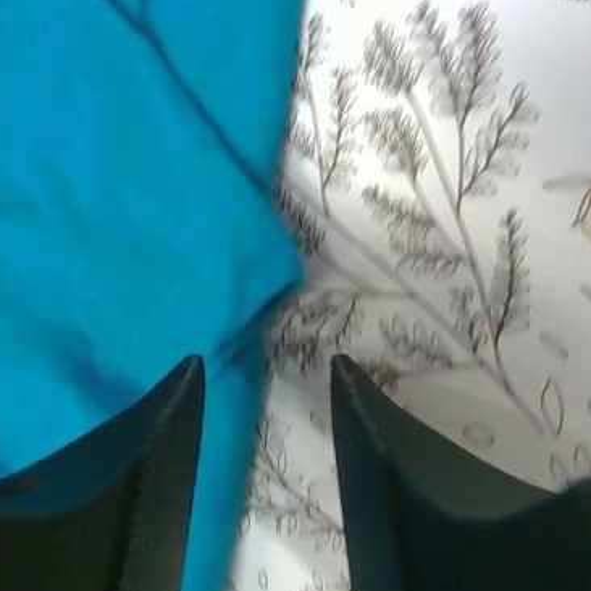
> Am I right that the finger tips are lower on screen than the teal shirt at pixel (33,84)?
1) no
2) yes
2) yes
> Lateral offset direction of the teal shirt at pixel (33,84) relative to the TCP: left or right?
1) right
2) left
2) left
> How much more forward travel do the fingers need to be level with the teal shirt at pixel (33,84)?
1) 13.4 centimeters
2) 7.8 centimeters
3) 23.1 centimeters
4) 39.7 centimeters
2) 7.8 centimeters
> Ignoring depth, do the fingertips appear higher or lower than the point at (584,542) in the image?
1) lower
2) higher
2) higher
